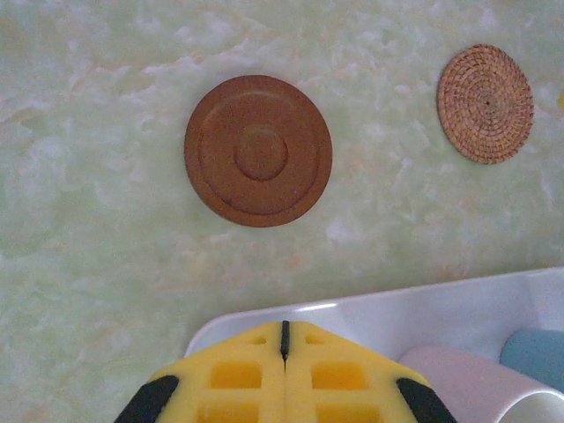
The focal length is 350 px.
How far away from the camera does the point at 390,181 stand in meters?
0.290

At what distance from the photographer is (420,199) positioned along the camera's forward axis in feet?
0.976

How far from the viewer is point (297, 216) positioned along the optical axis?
0.258 metres

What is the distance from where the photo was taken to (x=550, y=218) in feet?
1.113

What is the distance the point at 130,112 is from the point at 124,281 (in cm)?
11.4

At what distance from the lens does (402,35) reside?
0.964 feet

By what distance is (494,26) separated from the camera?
32.2 centimetres

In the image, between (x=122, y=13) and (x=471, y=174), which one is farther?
(x=471, y=174)

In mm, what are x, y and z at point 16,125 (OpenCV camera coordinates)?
(-167, -54, 215)

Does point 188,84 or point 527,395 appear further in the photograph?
point 188,84

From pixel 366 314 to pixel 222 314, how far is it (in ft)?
0.377

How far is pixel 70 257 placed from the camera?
0.223m

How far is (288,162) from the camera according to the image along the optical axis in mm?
256

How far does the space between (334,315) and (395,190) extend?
11.5 cm

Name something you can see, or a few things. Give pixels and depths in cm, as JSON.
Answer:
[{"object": "pink cup", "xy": [467, 383], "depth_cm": 21.5}, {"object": "brown coaster", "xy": [257, 150], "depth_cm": 25.0}, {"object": "blue cup", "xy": [533, 353], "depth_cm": 28.8}]

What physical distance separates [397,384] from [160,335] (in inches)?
8.43

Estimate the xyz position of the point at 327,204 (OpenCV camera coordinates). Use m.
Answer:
(0.036, -0.006, 0.274)

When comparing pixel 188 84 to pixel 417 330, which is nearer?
pixel 188 84
